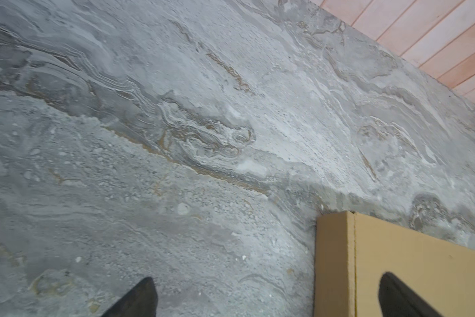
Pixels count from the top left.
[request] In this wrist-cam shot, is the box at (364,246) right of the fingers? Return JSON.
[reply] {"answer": true}
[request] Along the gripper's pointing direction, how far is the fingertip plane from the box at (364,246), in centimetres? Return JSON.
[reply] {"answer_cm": 9.5}
